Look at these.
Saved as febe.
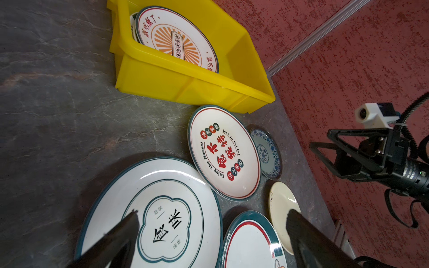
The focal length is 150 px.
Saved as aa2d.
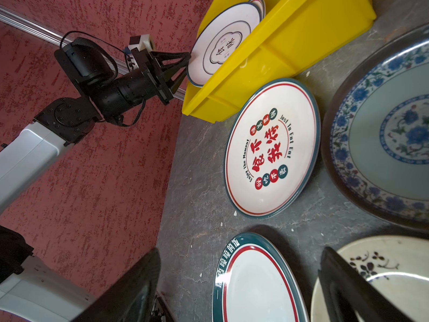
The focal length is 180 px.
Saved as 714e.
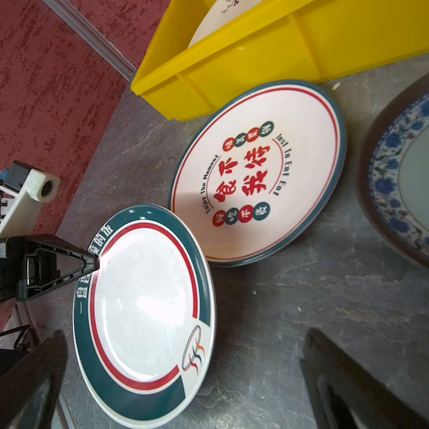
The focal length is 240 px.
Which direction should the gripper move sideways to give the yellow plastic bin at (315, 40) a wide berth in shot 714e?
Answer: left
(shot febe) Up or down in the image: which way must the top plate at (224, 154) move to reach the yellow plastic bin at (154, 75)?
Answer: up
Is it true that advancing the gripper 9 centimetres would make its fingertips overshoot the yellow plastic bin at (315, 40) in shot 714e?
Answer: No
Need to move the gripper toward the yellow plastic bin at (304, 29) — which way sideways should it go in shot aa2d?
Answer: right
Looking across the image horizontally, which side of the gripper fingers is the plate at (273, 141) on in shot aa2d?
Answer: right
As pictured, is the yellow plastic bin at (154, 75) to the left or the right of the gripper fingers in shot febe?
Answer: left
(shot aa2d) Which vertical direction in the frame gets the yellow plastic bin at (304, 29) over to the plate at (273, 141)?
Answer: down
